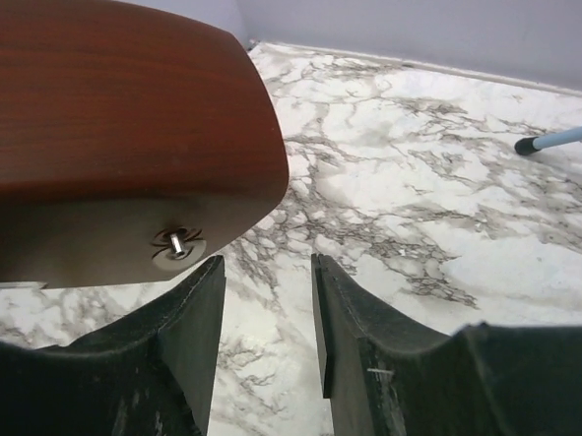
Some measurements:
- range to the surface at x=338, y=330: 3.6 inches
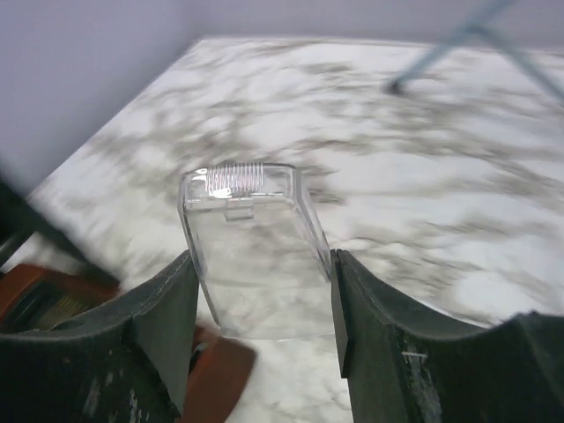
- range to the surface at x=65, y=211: 21.3 inches
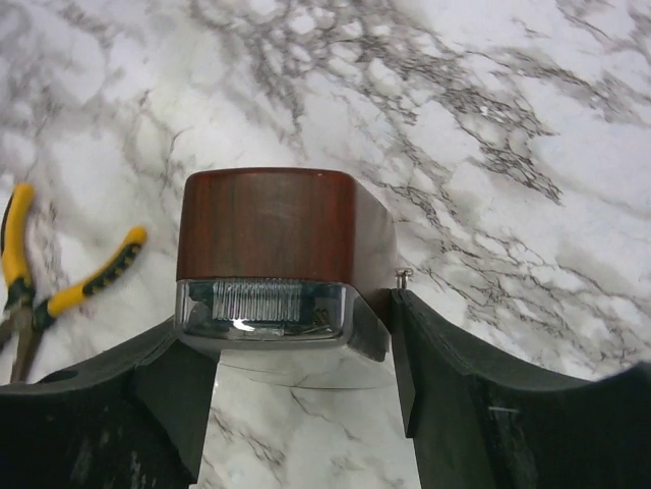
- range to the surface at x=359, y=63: 13.0 inches
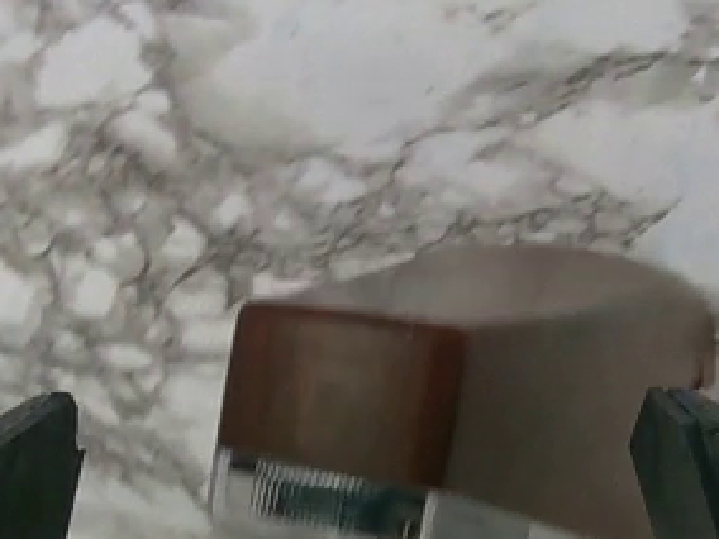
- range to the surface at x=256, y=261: 15.0 inches
